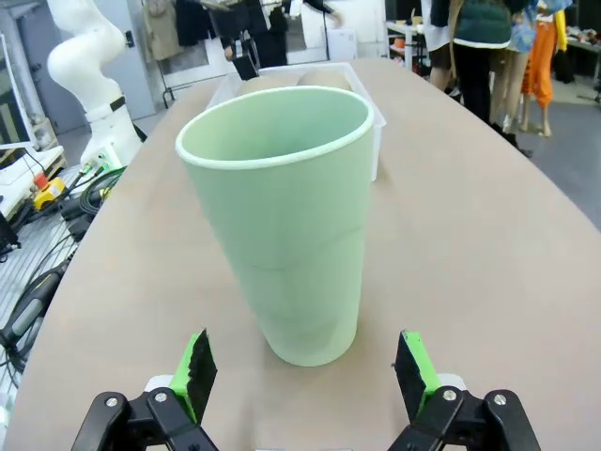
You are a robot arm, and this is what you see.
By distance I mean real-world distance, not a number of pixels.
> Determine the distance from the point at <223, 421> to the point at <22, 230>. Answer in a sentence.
Between the point at <223, 421> and the point at <22, 230>, the distance is 34.7 in.
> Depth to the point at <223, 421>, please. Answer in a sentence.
From the look of it, the point at <223, 421> is 7.7 in from the camera.
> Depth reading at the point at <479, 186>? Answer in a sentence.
From the lens, the point at <479, 186> is about 13.7 in away.
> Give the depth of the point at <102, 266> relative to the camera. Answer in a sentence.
The point at <102, 266> has a depth from the camera of 12.8 in.
